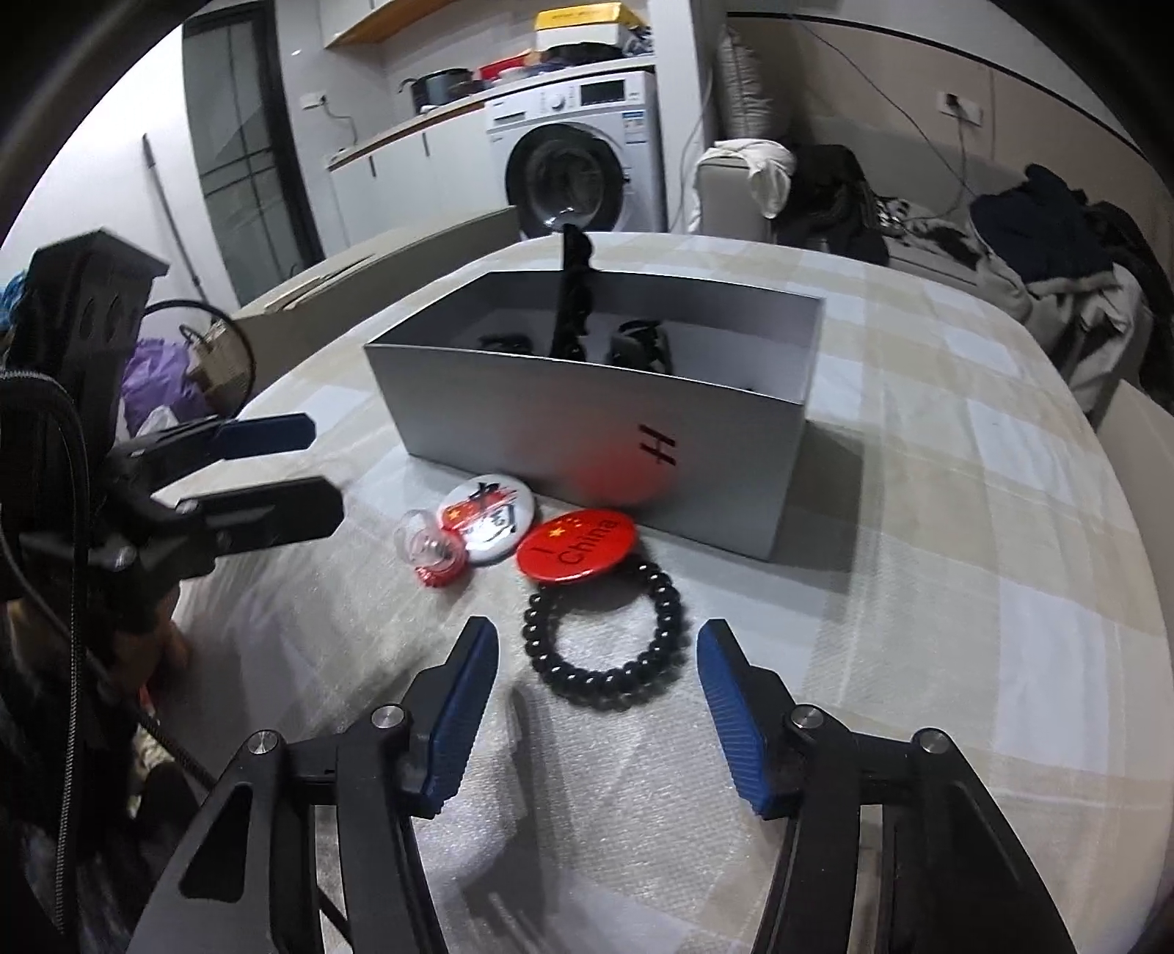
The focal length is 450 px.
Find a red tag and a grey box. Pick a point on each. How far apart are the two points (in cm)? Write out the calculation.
Red tag: at (580, 544), depth ≈ 15.0 cm
Grey box: at (695, 452), depth ≈ 13.3 cm
Gap in the image plane ≈ 4.5 cm
Depth gap = 15.0 - 13.3 = 1.7 cm
Straight-line distance = sqrt(gap in the image plane^2 + depth gap^2) = sqrt(4.5^2 + 1.7^2) = 4.8 cm
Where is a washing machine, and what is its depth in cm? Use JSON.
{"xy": [577, 147], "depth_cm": 105.1}
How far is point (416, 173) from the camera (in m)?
1.426
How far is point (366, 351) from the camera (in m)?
0.177
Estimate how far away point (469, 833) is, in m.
0.097
